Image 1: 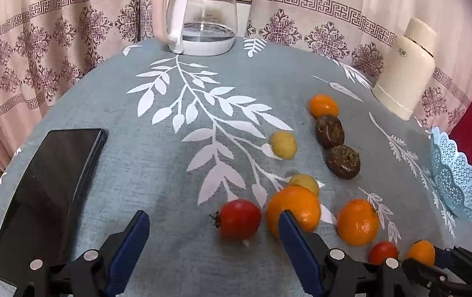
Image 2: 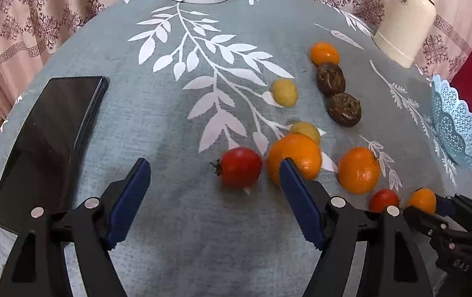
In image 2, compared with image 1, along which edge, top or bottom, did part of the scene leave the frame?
Top
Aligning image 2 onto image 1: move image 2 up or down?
Down
